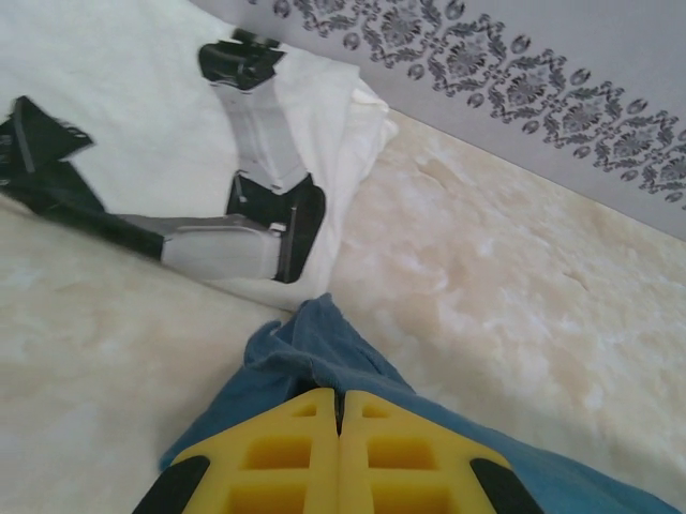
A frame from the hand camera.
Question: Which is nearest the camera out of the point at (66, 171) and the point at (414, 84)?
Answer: Looks like the point at (66, 171).

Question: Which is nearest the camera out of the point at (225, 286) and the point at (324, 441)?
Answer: Looks like the point at (324, 441).

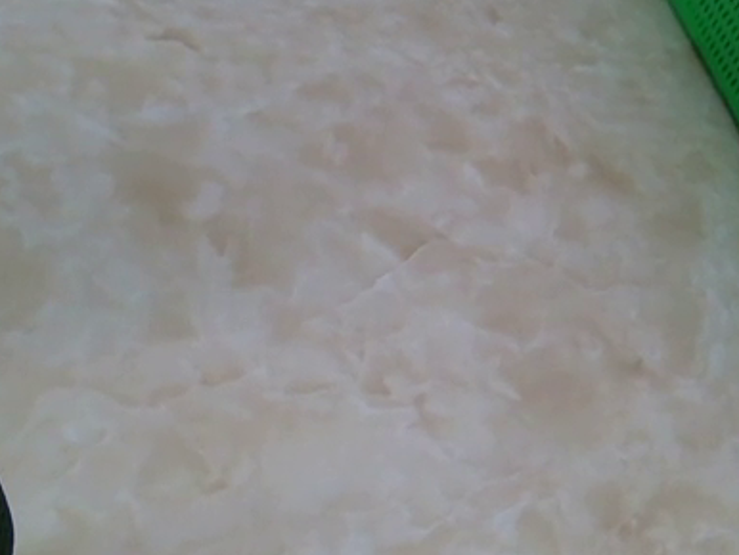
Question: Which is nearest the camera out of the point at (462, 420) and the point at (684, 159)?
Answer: Looks like the point at (462, 420).

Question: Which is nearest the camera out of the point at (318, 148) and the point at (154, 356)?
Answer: Looks like the point at (154, 356).

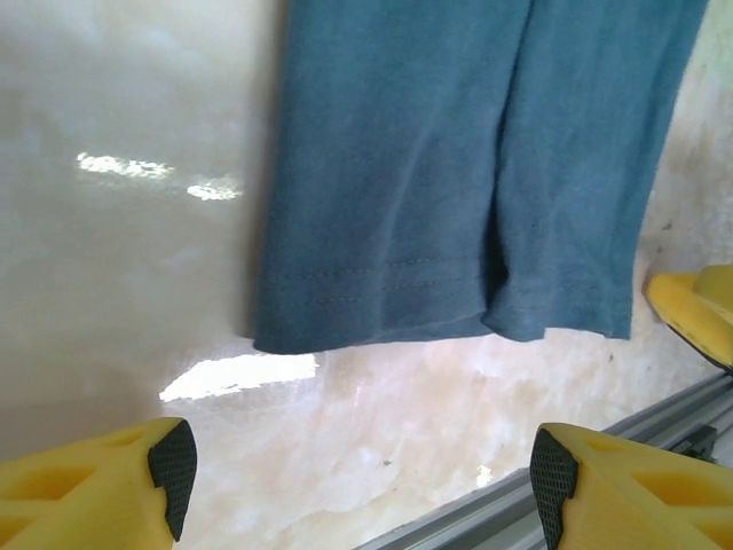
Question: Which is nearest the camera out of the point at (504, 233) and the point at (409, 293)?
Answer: Looks like the point at (409, 293).

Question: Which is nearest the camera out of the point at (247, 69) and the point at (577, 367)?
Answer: Looks like the point at (247, 69).

